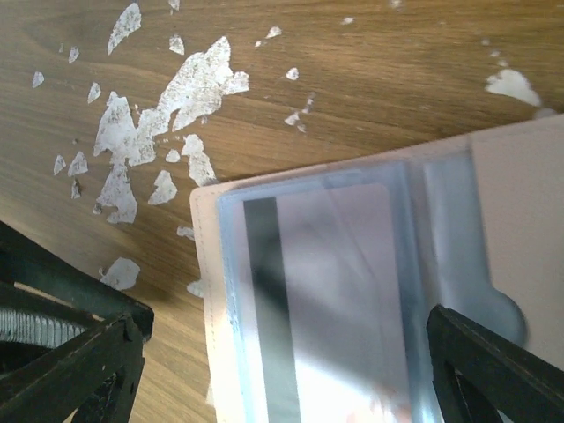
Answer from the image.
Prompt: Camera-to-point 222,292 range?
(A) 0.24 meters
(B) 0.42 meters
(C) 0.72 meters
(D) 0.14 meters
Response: D

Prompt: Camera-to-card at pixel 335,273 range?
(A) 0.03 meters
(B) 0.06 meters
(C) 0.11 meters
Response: C

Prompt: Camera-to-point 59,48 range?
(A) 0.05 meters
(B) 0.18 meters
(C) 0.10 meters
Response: B

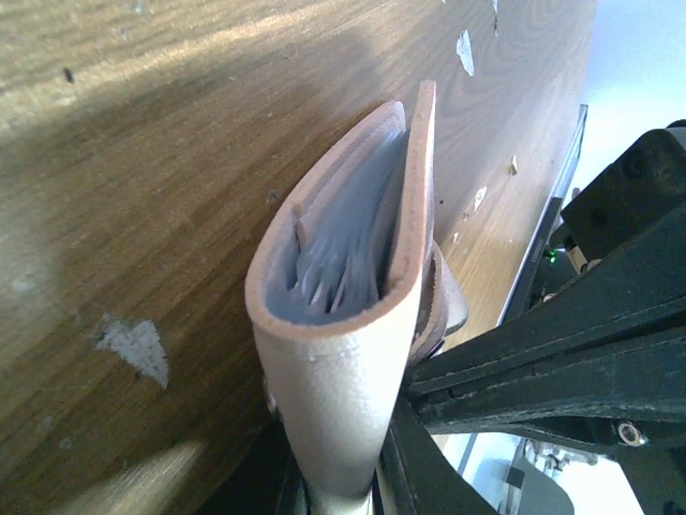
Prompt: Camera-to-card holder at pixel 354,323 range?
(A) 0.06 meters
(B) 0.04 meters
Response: B

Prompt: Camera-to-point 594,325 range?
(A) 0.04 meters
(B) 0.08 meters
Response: B

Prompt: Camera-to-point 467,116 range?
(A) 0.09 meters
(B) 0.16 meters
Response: B

